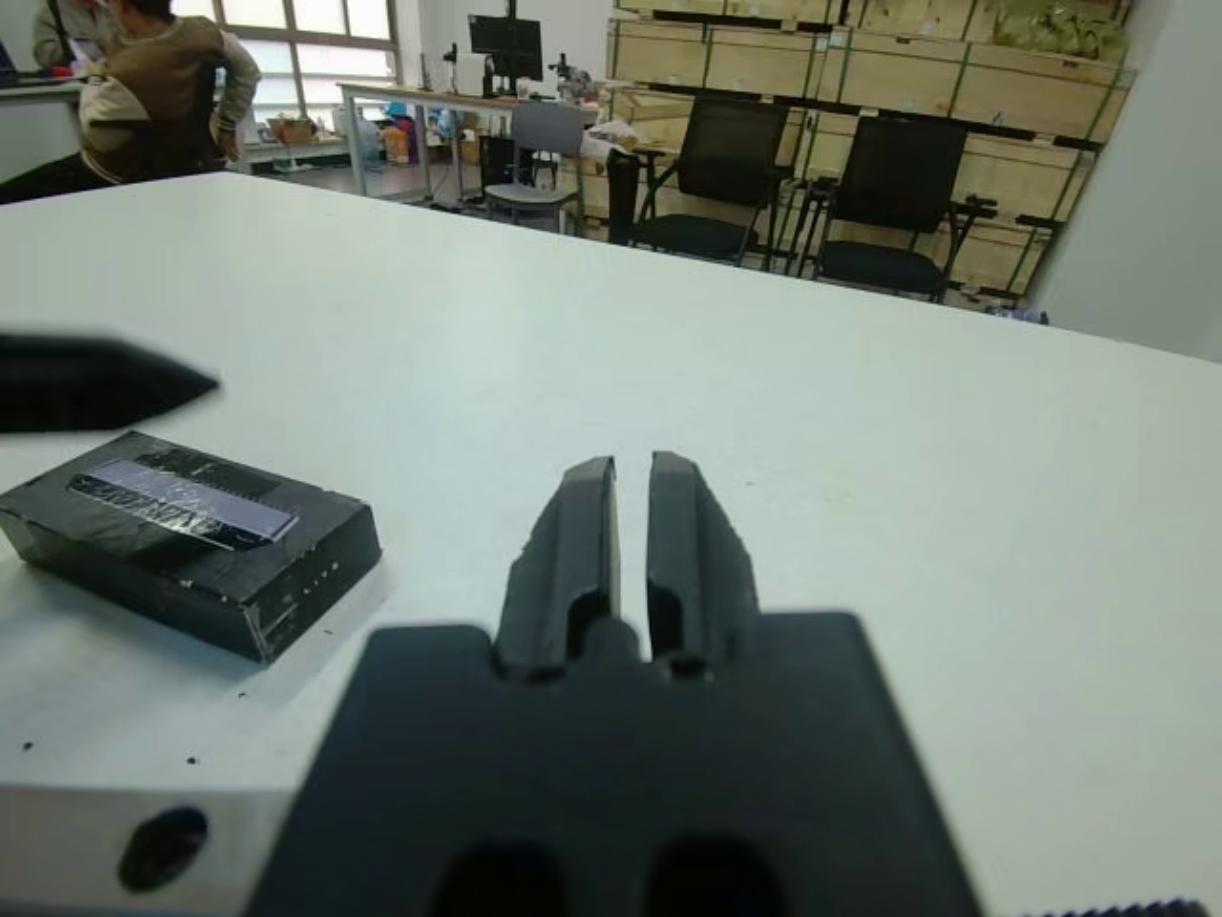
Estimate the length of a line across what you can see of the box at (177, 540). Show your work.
Real size ≈ 12.1 cm
Opposite edges: (14, 490), (347, 592)
Size in the image = √((347 − 14)² + (592 − 490)²) = 348 px
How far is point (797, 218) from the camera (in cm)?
264.2
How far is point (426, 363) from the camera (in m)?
0.359
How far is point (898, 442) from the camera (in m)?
0.333
